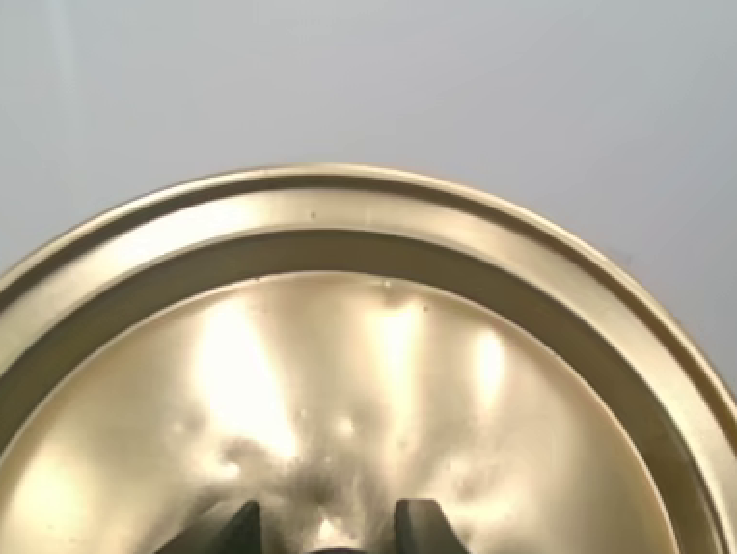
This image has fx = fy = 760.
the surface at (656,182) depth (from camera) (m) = 0.417
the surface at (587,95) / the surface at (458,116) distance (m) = 0.075
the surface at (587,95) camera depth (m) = 0.427
